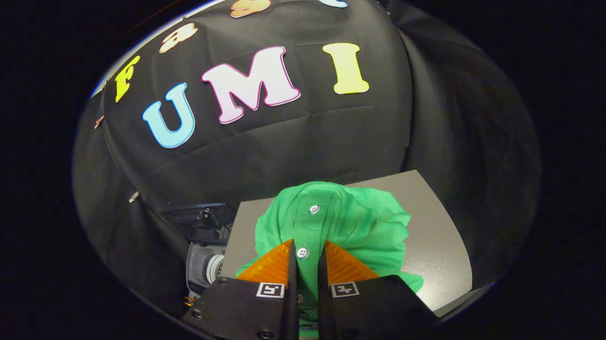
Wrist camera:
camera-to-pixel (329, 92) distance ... 592 mm
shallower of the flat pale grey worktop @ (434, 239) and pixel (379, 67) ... the flat pale grey worktop @ (434, 239)
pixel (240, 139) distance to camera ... 656 mm
